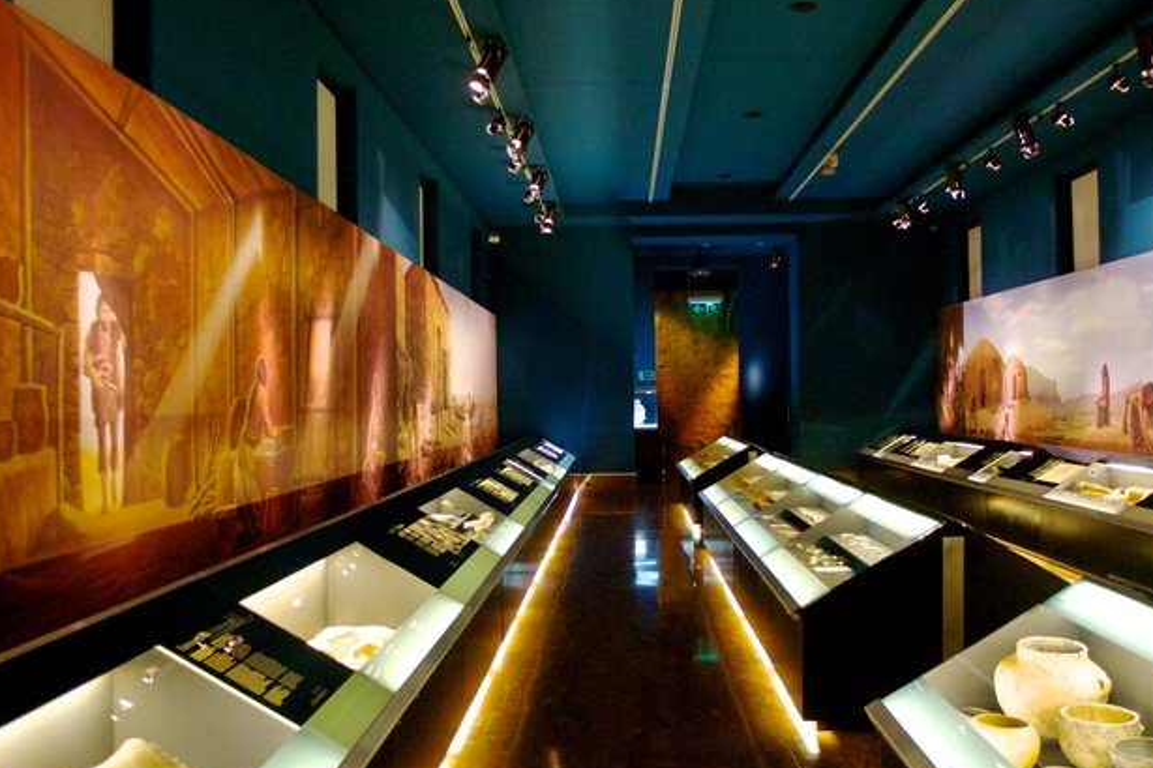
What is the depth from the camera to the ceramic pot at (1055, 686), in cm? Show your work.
Edges: (1001, 711), (1089, 649)
Real size across the line of sight ≈ 26.7 cm
Size in pixels = √((1089 - 1001)² + (711 - 649)²) = 108 px
Focal length ≈ 880 px
Depth = focal length · real size / size in pixels = 880 · 26.7 / 108 = 217.6 cm
